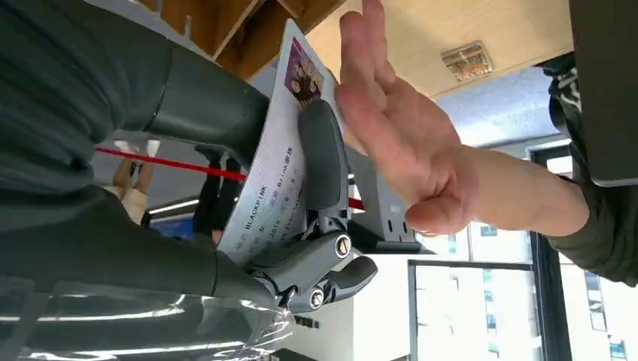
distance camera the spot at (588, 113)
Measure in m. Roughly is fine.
0.17
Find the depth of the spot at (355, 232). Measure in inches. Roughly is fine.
49
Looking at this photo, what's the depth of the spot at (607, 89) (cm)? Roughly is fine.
17
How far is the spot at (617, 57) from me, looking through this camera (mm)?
166
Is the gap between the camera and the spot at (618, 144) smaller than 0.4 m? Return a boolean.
true
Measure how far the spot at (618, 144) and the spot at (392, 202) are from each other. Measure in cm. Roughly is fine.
116
